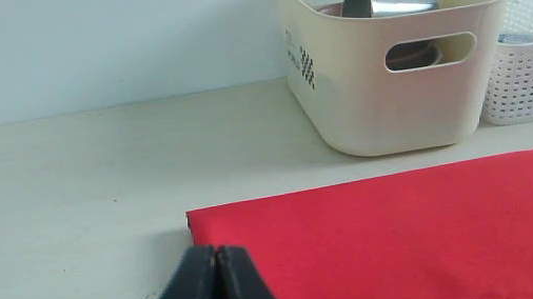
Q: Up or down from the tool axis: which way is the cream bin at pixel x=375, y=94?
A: down
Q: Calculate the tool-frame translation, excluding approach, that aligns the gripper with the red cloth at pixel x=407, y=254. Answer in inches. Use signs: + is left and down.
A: (-5.4, 5.3)
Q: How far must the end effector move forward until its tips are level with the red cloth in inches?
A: 8.9
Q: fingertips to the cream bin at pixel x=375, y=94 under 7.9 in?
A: no
